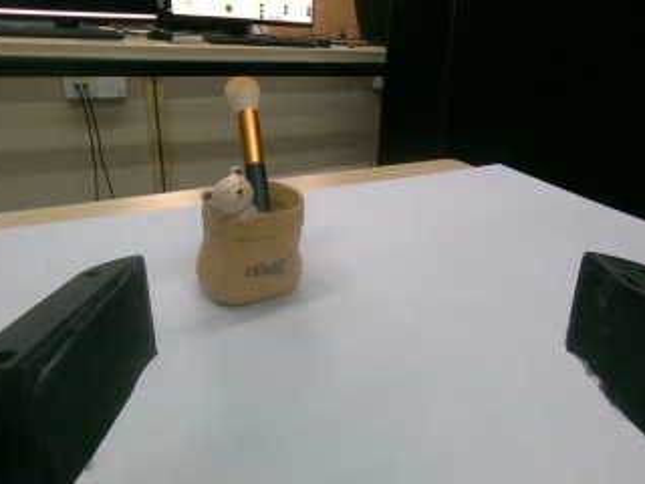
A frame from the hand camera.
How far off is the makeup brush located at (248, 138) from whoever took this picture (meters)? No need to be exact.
The makeup brush located at (248, 138) sits about 0.35 m away.
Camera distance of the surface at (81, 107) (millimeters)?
Around 1326 mm.
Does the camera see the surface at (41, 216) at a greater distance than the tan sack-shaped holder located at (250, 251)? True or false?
True.
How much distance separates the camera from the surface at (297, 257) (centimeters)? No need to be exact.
That's 35 cm.
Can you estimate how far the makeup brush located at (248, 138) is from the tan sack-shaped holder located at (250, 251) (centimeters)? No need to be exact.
Close to 10 cm.
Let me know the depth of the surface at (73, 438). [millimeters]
About 65 mm from the camera.
